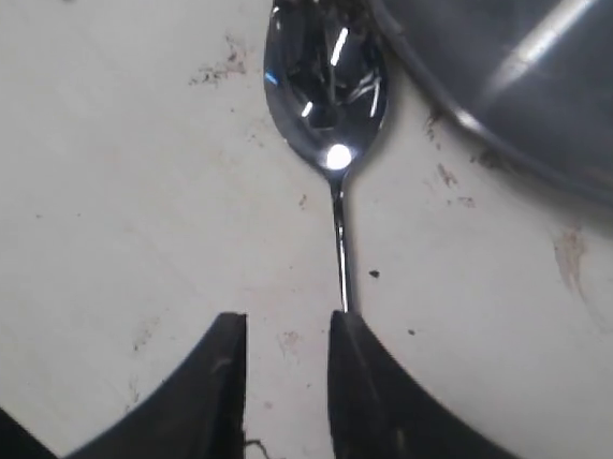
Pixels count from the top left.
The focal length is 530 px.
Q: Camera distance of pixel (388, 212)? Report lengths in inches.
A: 7.0 in.
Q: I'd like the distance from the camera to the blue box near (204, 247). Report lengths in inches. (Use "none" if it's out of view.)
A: none
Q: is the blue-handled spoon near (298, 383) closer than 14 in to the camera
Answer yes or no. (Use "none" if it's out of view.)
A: none
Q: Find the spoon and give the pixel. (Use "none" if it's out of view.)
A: (327, 76)
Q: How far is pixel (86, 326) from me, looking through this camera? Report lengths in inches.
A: 7.8 in.
